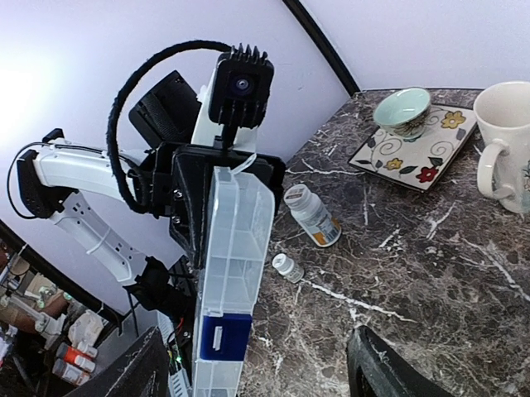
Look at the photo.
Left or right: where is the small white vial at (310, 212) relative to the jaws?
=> right
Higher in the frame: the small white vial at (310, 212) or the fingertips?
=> the small white vial at (310, 212)
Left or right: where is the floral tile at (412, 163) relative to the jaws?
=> right
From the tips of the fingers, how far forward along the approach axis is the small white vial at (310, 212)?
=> 0.300 m
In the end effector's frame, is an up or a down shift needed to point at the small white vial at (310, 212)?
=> down
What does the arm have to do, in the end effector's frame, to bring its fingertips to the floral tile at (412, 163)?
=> 0.262 m right, then 0.043 m down, then 0.354 m forward
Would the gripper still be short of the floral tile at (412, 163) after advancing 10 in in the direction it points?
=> yes
